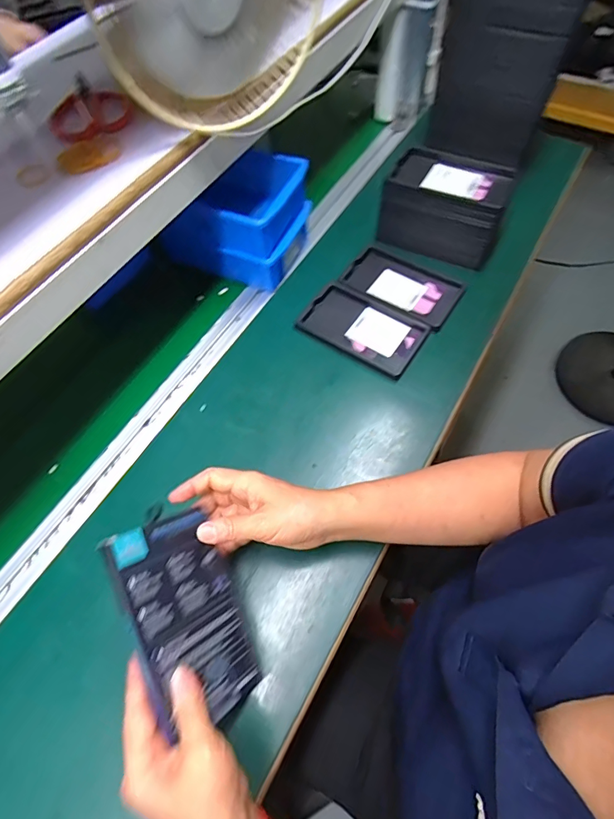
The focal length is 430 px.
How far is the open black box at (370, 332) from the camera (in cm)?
58.5
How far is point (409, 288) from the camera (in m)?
0.611
